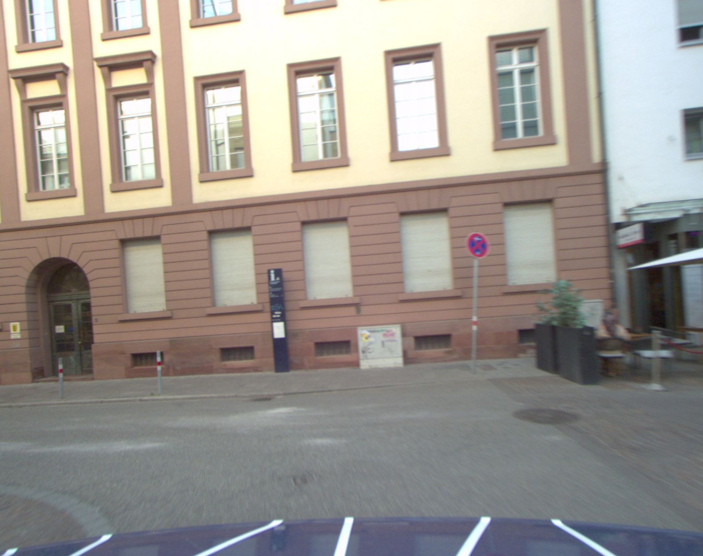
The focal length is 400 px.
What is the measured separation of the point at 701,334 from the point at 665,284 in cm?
146

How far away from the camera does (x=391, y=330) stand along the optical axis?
1073 centimetres

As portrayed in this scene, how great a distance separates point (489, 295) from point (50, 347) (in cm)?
1330

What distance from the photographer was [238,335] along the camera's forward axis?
11.2m

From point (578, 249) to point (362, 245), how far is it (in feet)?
18.2

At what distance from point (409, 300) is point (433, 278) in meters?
0.93

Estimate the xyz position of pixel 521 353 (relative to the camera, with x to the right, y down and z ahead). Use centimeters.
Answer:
(441, 197, 1037)

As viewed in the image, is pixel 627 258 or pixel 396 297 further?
pixel 627 258

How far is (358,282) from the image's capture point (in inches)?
433

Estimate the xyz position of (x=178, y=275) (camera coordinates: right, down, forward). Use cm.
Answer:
(-489, -5, 1149)

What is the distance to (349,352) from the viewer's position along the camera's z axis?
36.2 feet

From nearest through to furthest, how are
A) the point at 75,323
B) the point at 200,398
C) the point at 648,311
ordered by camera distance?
the point at 200,398, the point at 648,311, the point at 75,323

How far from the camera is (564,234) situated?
1051 cm

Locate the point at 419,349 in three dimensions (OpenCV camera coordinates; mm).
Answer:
(1837, 1956, 10831)

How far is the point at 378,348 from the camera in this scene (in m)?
10.5

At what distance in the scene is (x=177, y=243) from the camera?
37.8 feet

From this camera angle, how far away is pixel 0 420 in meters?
8.24

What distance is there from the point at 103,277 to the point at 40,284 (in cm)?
250

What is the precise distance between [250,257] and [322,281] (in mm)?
2171

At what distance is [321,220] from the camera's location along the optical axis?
36.6ft

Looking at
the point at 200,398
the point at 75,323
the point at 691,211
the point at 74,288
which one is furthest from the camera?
the point at 74,288

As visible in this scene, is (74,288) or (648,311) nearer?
(648,311)
